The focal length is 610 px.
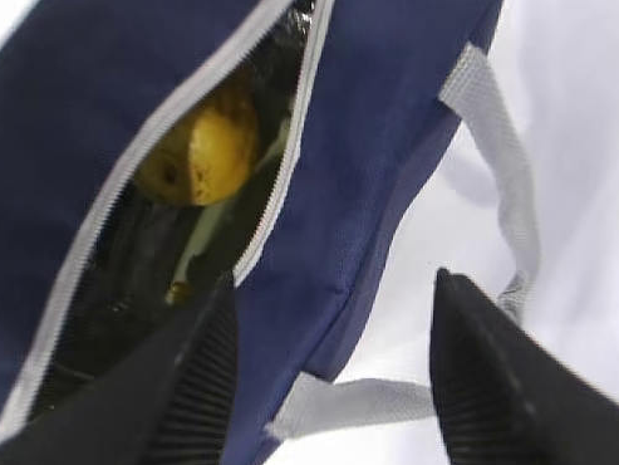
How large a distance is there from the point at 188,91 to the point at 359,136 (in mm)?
53

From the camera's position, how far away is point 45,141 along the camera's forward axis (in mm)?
188

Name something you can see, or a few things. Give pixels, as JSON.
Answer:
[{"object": "pale green strip", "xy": [200, 239]}, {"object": "handle", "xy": [506, 172]}]

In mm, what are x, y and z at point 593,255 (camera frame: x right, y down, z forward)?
(180, 15, 388)

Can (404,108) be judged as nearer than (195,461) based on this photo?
No

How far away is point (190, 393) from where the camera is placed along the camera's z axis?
9.1 cm

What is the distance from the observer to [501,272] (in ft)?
1.283

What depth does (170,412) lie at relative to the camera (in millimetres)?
81

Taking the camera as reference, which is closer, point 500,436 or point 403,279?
point 500,436

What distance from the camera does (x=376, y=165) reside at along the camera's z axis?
0.583 ft

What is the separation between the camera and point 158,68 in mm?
186

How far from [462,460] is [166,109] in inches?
5.06

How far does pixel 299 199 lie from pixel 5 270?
0.089 m

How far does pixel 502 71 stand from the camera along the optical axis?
401mm

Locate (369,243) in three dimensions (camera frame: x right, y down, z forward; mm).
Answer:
(18, 3, 180)

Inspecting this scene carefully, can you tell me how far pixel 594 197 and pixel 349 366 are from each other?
7.49 inches

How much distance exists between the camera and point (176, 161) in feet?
0.954
